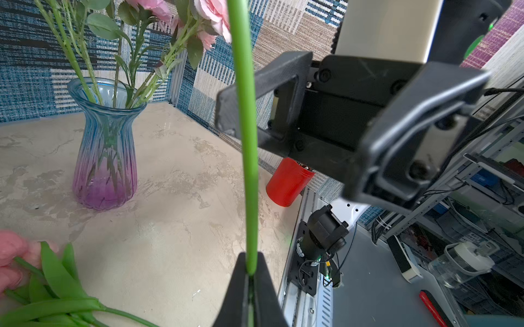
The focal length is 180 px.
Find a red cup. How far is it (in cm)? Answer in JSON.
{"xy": [292, 177], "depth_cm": 57.3}
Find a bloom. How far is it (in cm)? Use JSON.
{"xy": [217, 16], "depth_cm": 23.8}
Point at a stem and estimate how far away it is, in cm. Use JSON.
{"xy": [110, 310], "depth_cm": 26.6}
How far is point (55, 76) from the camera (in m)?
0.493
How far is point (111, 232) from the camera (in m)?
0.350
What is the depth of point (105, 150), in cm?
31.6
